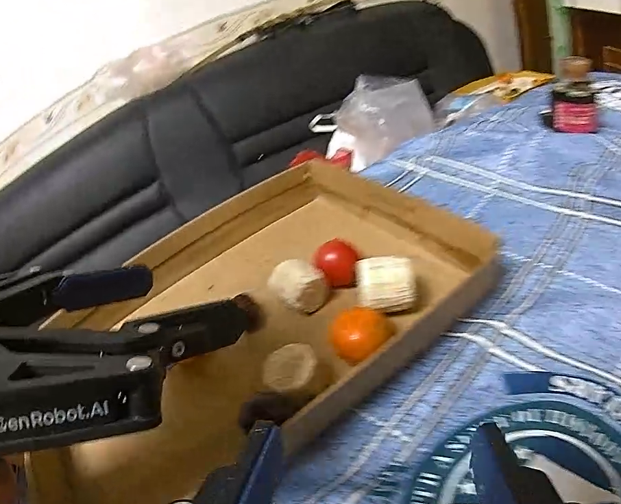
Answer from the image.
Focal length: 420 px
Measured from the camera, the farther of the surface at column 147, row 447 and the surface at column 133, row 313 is the surface at column 133, row 313.
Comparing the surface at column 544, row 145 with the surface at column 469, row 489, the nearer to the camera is the surface at column 469, row 489.
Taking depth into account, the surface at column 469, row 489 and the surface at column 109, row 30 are one hundred thirty-six centimetres apart.
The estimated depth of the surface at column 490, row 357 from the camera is twenty-one centimetres.
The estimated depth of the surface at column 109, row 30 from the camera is one hundred three centimetres.
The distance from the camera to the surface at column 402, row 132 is seventy-seven centimetres.
